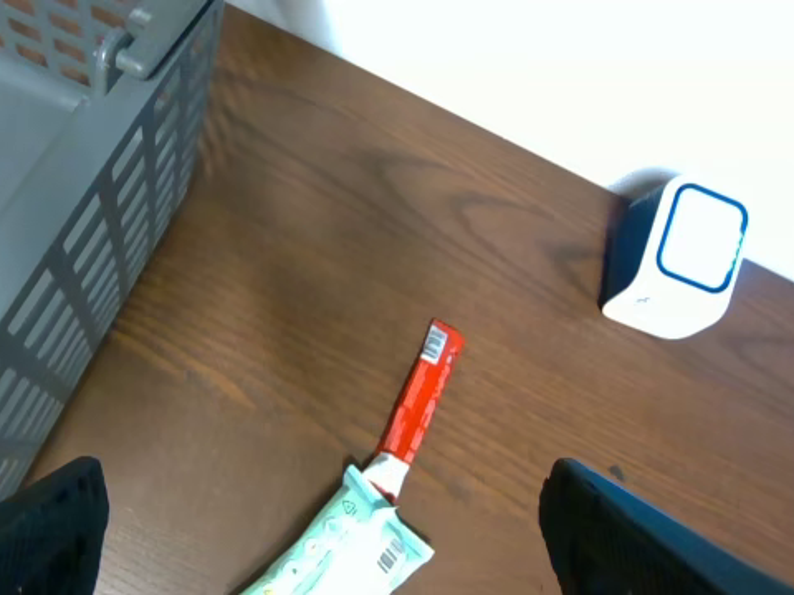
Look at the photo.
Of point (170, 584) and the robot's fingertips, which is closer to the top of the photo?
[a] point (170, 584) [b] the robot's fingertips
b
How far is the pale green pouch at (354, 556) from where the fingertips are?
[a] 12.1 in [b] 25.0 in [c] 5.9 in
a
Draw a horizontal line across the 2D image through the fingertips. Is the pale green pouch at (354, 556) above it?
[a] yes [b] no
b
